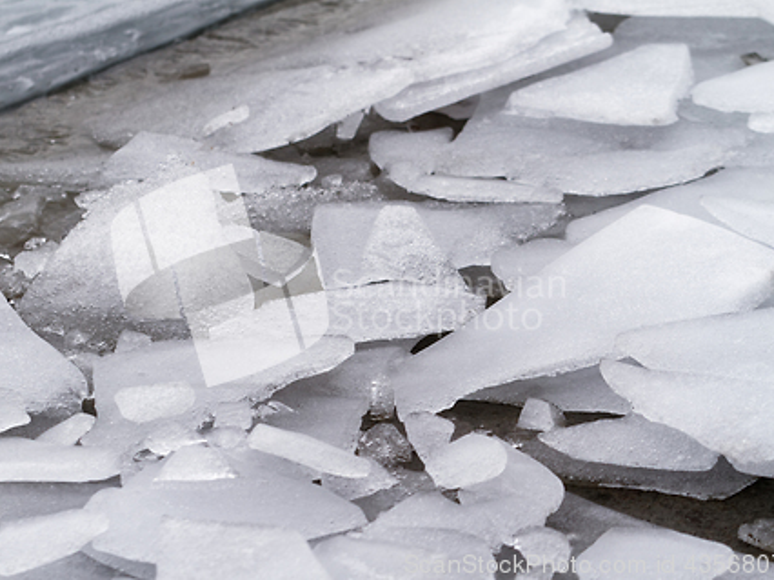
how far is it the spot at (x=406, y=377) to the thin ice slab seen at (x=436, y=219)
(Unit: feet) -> About 1.0 ft, straight-line.
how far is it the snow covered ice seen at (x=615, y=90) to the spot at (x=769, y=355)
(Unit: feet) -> About 2.0 ft, straight-line.
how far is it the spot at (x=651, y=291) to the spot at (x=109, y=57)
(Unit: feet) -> About 3.8 ft, straight-line.
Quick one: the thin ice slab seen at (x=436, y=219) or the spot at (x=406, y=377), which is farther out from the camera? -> I think the thin ice slab seen at (x=436, y=219).
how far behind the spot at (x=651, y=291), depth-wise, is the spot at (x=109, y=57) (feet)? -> The gap is 2.6 ft.
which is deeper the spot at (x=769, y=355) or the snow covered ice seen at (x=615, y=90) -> The snow covered ice seen at (x=615, y=90), I'd say.
